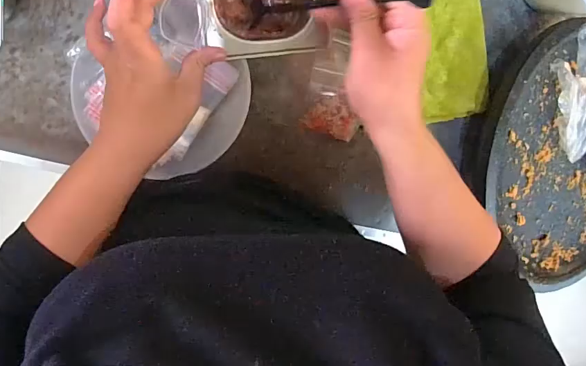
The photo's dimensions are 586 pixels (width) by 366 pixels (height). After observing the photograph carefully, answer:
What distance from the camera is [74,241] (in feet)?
0.954

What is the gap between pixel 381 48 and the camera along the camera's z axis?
0.286 meters

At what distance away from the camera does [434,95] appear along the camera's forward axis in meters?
0.476

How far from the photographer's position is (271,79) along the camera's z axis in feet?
1.488

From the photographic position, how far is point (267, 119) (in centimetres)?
46.6

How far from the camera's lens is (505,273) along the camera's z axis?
34.6cm

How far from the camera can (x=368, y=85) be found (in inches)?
11.47

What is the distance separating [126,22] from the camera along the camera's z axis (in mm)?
249

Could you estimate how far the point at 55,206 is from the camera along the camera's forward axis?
30.0 cm
